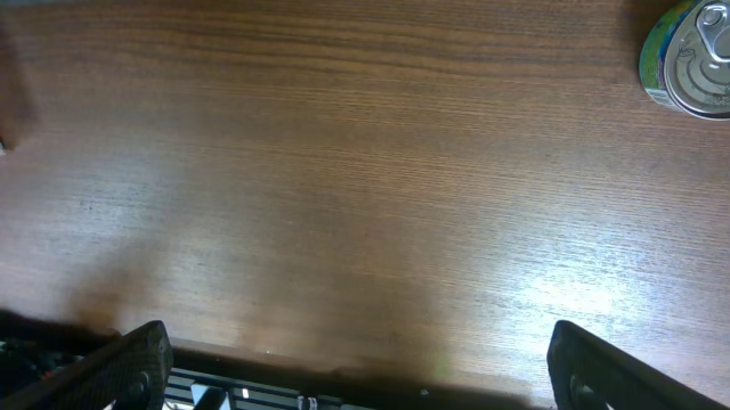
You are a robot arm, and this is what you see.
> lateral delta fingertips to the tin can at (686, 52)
right: 18.6 cm
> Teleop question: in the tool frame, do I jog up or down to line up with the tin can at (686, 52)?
up
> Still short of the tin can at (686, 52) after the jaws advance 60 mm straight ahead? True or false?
true
